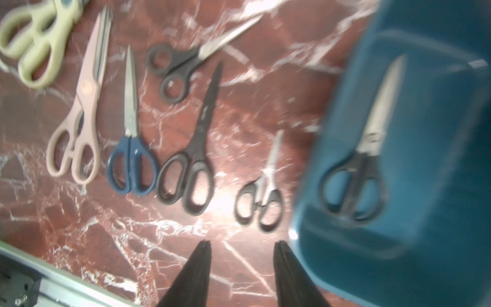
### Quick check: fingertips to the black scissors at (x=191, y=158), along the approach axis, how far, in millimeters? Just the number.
126

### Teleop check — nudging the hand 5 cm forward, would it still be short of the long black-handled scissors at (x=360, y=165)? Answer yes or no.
yes

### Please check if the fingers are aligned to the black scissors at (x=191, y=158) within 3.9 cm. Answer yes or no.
no

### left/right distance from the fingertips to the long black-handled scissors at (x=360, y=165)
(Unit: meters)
right by 0.127

